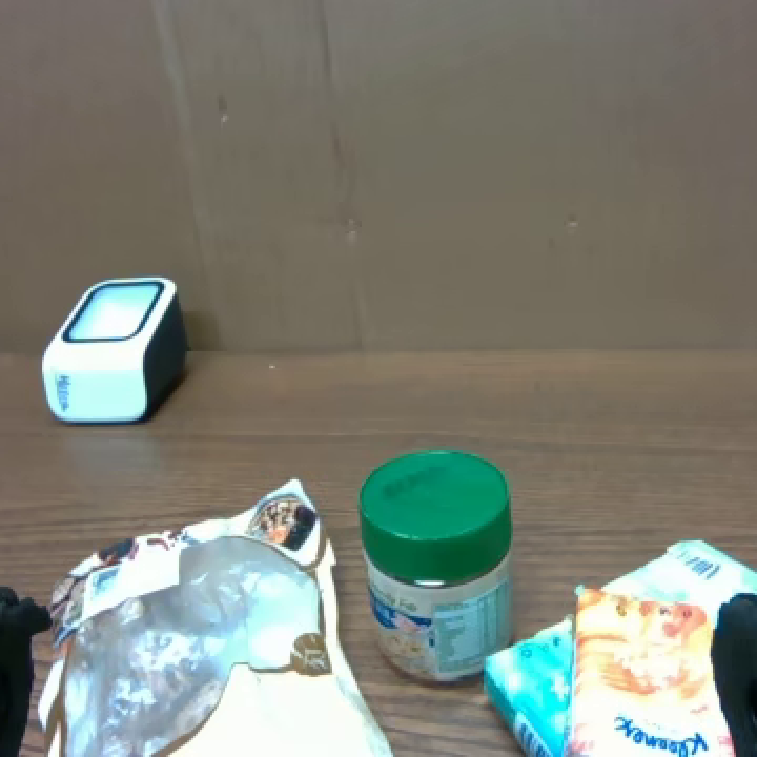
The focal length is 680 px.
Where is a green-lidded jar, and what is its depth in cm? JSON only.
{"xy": [436, 566], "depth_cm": 27.6}
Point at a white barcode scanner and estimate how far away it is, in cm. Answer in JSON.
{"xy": [116, 350], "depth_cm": 54.7}
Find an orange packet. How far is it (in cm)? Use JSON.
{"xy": [648, 663], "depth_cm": 24.7}
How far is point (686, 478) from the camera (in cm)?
42.8
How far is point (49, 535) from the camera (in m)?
0.43
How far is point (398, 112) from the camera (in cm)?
56.0
